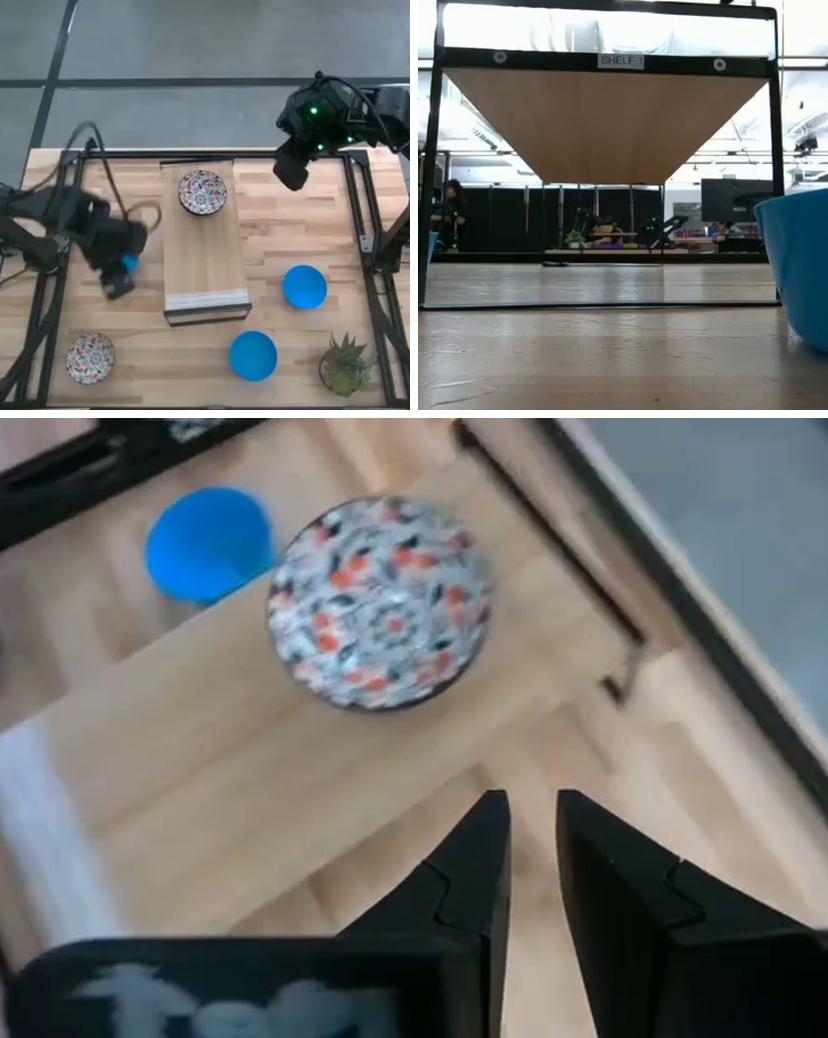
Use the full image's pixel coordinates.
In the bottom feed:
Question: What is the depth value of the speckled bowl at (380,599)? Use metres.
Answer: ~0.343 metres.

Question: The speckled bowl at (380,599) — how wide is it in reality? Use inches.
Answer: ~4.7 inches.

